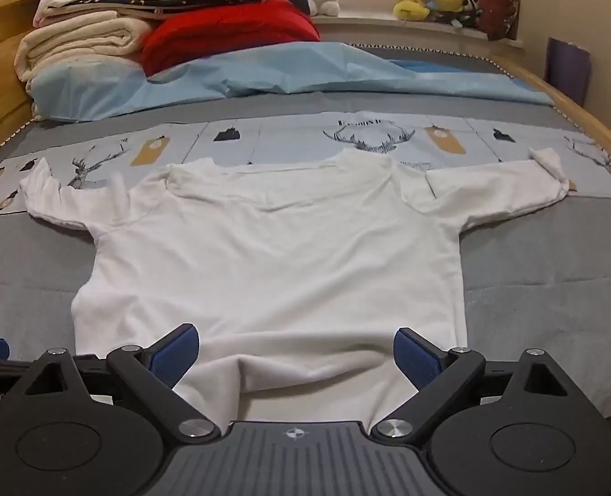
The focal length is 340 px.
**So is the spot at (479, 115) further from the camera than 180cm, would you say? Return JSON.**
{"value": false}

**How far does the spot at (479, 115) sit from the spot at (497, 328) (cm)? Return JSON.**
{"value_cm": 65.4}

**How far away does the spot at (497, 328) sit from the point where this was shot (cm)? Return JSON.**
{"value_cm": 31.3}

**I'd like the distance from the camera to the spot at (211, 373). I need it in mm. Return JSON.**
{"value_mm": 257}

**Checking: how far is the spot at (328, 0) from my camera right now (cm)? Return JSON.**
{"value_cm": 123.4}

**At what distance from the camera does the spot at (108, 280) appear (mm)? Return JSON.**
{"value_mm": 388}

